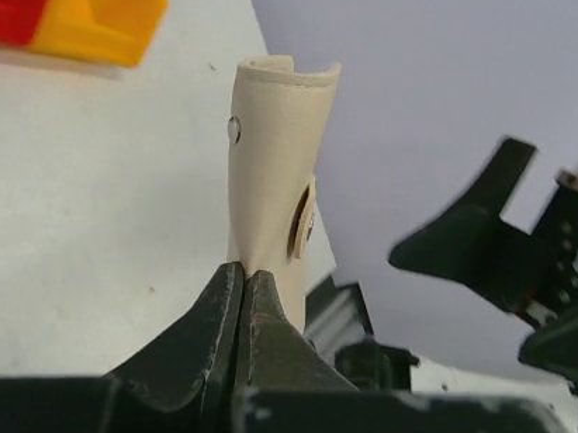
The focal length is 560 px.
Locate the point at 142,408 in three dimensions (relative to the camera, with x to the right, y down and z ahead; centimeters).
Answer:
(-1.1, 1.4, 4.0)

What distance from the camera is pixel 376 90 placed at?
0.832 metres

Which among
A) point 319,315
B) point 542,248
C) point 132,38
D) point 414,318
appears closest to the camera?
point 542,248

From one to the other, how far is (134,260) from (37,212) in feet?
0.335

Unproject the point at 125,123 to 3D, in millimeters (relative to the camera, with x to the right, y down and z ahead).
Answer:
(-152, -87, 509)

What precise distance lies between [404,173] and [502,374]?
339 millimetres

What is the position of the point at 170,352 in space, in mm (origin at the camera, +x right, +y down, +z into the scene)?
(-19, 22, 88)

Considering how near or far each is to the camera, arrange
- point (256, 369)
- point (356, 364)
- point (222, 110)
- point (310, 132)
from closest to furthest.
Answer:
point (256, 369)
point (310, 132)
point (356, 364)
point (222, 110)

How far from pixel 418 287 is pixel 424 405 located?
861 millimetres

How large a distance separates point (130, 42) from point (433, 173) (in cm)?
50.5

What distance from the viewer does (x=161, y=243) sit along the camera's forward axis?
0.512 m

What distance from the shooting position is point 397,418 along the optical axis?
33 mm

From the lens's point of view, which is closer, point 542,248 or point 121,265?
point 542,248

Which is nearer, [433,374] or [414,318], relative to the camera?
[433,374]

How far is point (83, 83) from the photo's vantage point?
472mm

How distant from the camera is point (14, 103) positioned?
0.402m

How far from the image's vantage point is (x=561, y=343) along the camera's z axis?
0.250m

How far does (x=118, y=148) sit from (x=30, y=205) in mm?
119

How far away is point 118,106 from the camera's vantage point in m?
0.505

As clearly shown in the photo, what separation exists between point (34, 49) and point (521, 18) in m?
0.615

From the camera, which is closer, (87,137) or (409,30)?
(87,137)

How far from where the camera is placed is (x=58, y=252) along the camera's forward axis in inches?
15.96

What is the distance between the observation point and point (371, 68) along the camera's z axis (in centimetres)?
82.8
